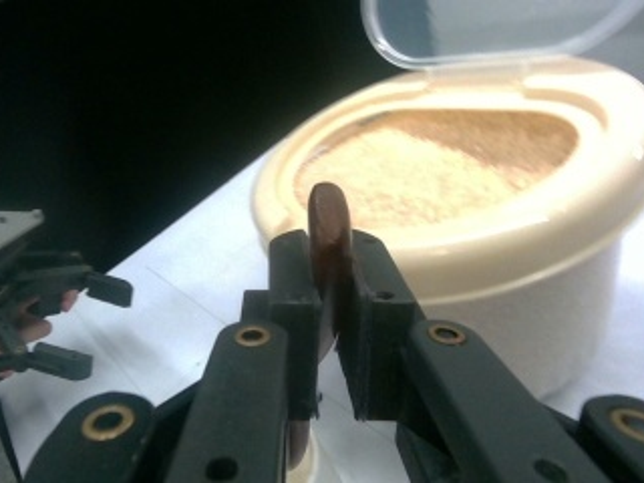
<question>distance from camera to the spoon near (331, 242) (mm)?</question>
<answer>91 mm.</answer>
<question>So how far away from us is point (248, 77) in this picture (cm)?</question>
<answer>137.0 cm.</answer>
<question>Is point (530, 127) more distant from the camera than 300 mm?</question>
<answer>No.</answer>
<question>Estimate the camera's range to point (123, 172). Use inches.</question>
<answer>46.5 in.</answer>
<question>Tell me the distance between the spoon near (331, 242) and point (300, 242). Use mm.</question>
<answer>18 mm.</answer>
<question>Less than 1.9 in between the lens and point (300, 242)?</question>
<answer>No.</answer>
